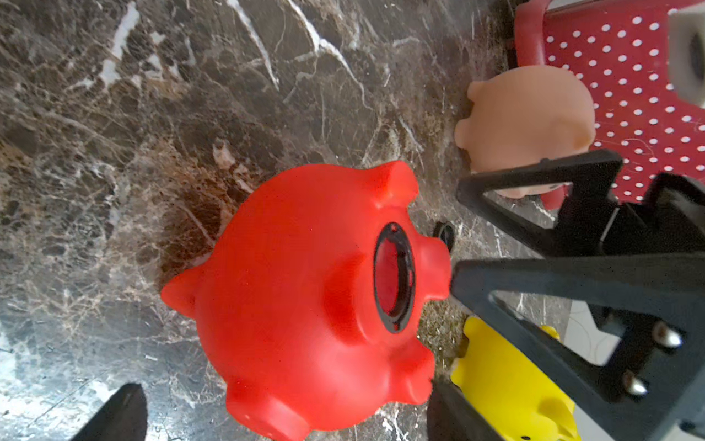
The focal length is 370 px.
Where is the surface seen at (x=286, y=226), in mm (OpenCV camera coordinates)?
(-27, 2, 143)

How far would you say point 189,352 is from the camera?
0.643 feet

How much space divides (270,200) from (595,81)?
0.45m

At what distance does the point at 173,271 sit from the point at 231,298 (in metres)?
0.06

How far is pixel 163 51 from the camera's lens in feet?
0.54

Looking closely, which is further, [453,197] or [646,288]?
[453,197]

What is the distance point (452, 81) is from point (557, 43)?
148 millimetres

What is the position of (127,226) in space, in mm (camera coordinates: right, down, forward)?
(-108, 3, 162)

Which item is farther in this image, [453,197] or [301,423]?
[453,197]

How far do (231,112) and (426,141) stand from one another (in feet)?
0.70

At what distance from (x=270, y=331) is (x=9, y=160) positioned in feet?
0.40

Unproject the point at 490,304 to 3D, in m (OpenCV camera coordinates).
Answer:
(0.054, 0.031, 0.165)

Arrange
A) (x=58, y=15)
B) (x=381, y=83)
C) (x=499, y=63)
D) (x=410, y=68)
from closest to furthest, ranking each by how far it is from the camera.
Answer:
(x=58, y=15) < (x=381, y=83) < (x=410, y=68) < (x=499, y=63)

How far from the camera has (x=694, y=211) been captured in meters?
0.18

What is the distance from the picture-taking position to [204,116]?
18.5cm

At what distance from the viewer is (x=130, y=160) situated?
159mm

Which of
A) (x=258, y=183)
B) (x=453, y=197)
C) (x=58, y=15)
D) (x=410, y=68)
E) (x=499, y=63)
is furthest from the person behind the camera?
(x=499, y=63)

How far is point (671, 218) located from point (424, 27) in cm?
23.5

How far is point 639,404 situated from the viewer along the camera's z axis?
154 millimetres

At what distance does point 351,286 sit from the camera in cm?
13.3

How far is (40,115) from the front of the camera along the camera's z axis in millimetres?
129

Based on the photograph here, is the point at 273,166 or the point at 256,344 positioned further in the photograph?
the point at 273,166

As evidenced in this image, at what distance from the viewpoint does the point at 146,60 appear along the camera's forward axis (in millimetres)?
159
